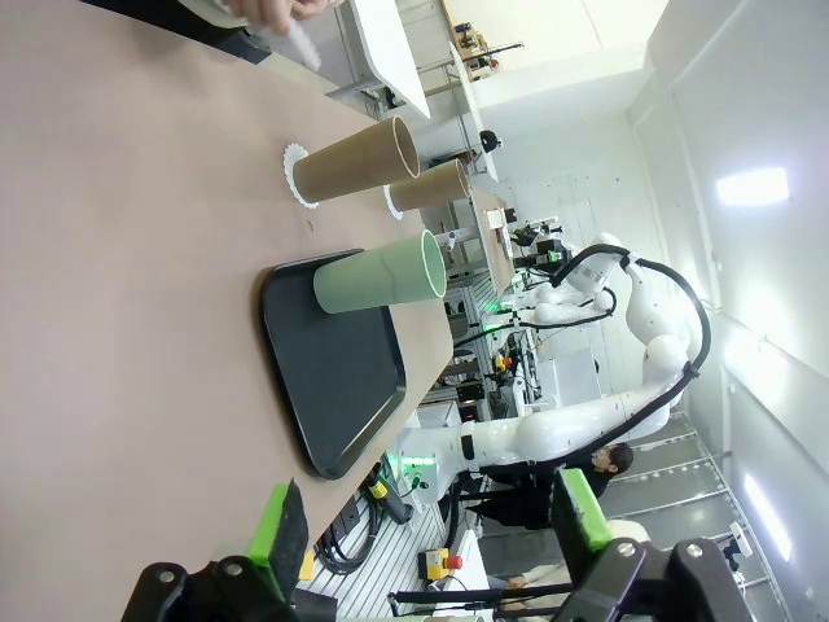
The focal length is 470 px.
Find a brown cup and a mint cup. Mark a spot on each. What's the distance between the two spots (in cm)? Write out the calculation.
Brown cup: pixel (378, 156), depth ≈ 55.9 cm
Mint cup: pixel (404, 271), depth ≈ 54.8 cm
Offset in the image plane ≈ 14.9 cm
Depth offset = 55.9 - 54.8 = 1.1 cm
Straight-line distance = √(offset in the image plane² + depth offset²) = √(14.9² + 1.1²) = 14.9 cm
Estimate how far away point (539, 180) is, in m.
5.054
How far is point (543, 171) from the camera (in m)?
5.013
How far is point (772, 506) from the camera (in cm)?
269.0
